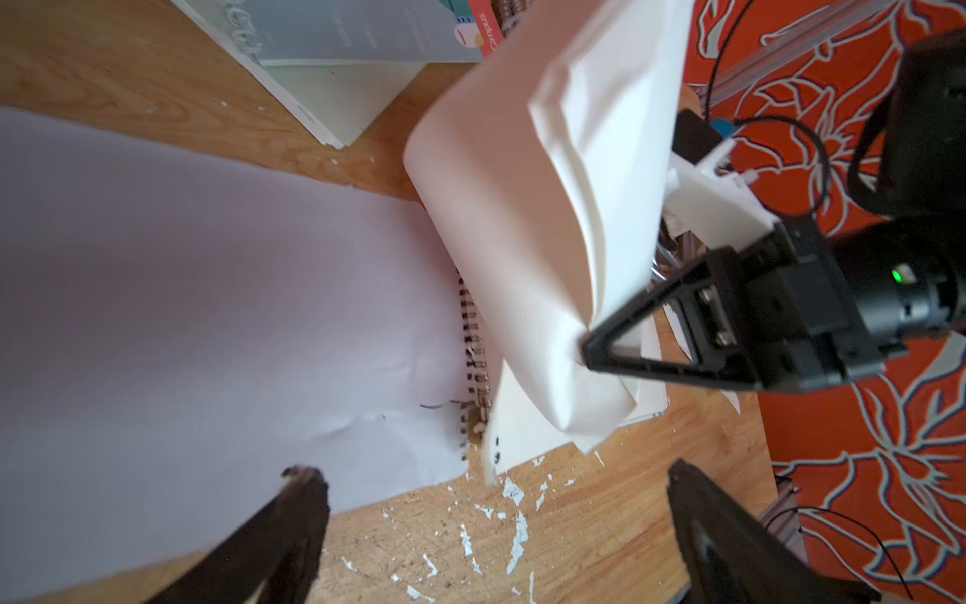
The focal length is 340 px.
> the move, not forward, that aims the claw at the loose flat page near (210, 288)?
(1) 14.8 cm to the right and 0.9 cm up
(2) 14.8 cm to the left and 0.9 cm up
2
